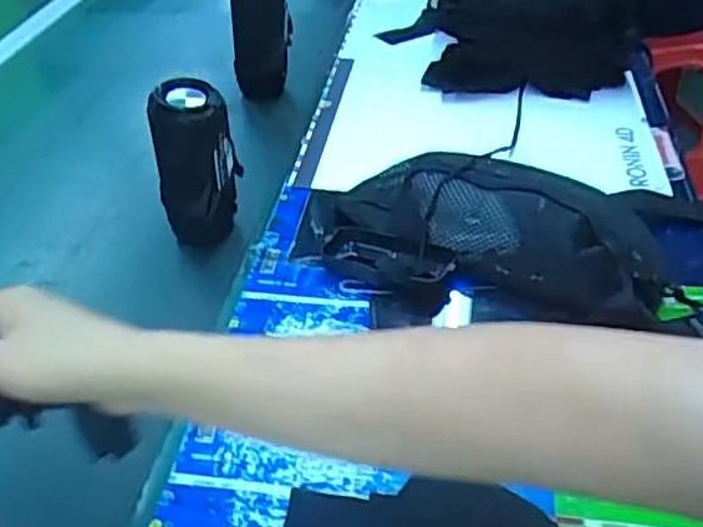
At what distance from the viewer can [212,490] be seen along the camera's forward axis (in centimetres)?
44.7

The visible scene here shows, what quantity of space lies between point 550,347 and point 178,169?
36.9 centimetres

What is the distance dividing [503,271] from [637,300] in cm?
10.0

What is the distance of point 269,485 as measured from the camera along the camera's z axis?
0.449m

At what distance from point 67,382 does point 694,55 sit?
1.555m

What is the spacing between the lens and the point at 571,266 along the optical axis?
0.518 metres

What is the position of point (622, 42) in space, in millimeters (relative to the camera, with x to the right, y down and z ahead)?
(330, -269, 876)

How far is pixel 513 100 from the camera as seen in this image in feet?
2.772

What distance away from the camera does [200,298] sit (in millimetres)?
618

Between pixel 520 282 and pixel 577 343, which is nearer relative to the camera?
pixel 577 343

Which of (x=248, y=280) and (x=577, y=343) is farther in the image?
(x=248, y=280)

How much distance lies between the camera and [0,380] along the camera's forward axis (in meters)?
0.353

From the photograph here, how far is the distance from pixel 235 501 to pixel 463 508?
14.0 cm

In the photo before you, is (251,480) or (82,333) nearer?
(82,333)

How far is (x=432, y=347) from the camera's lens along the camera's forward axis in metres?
0.340

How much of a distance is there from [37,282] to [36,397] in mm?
308

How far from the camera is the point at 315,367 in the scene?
13.44 inches

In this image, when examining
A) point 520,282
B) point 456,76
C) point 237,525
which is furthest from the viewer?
point 456,76

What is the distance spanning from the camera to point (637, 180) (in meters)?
0.691

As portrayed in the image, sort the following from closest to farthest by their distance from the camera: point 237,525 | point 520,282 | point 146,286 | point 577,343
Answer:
point 577,343
point 237,525
point 520,282
point 146,286

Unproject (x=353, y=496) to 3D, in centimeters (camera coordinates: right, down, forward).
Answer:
(0.1, 14.5, 44.1)

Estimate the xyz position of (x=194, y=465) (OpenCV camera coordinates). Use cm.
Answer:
(-10.3, 13.3, 46.0)

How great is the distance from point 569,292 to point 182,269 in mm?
331
